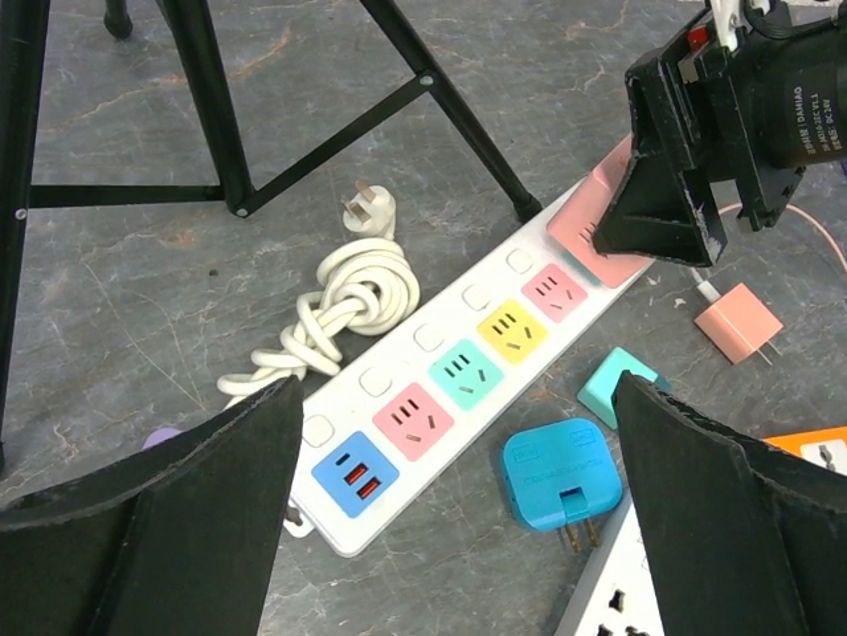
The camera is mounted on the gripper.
Say whether the arm needs to shift left or right to align with the tripod @ (8, 198). Return JSON.
=> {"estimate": "left"}
find the forward offset of the blue adapter @ (559, 464) from the fingertips along the gripper's pointing direction
Measure in centimetres. A rough figure will do. Return JSON.
=> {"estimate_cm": 7}
How far is the blue adapter @ (559, 464) laterally from where the fingertips are in centimetres? A rough figure will do. Return JSON. Count right as positive.
=> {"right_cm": 6}
fingertips to the tripod @ (8, 198), forward component along the gripper's pointing direction only in centimetres? A rough figure will do. Return JSON.
=> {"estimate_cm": 10}
